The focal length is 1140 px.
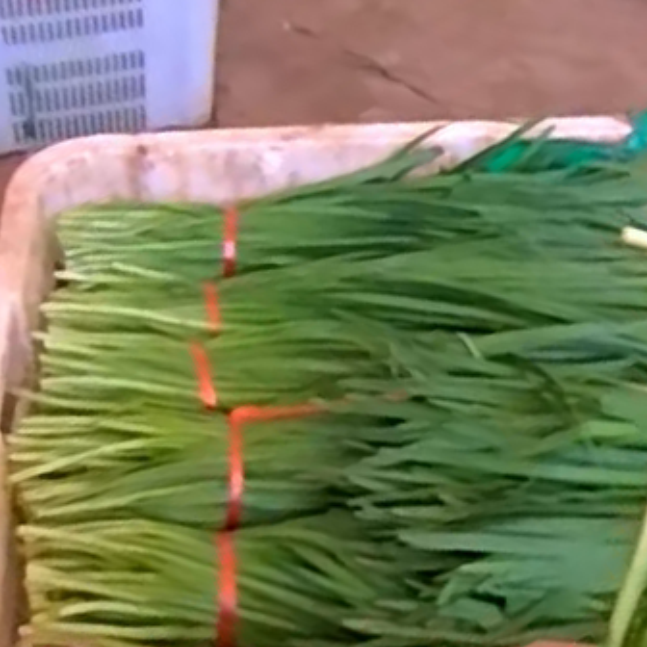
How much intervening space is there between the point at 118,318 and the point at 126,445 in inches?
4.75

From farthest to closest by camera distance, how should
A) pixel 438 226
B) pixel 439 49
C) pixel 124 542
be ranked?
pixel 439 49, pixel 438 226, pixel 124 542

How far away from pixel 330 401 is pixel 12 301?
210 mm

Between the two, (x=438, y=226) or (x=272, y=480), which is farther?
(x=438, y=226)

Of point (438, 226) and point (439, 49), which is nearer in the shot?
point (438, 226)

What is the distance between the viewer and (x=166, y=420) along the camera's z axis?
2.222 feet

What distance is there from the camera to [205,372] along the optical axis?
71.7cm

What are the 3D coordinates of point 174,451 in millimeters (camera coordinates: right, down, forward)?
(-85, 71, 653)

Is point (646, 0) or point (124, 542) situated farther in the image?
point (646, 0)

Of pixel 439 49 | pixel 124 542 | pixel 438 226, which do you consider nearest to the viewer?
pixel 124 542

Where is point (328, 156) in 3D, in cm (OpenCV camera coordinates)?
(0.4, -12.5, 85.2)

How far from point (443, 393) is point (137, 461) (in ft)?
0.583

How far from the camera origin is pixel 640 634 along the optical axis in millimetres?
272

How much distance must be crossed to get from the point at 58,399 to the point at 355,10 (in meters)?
1.204

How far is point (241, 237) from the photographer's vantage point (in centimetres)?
80.7

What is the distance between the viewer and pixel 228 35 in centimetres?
161.3

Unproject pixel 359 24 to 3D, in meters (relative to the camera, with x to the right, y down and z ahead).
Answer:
(0.055, -0.450, 1.689)

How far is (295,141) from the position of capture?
849mm

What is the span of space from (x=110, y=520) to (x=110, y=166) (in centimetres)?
31.0

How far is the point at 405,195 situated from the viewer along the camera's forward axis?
2.671 ft

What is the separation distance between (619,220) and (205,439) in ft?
1.186

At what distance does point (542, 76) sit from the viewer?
5.276 ft

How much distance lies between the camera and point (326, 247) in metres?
0.797
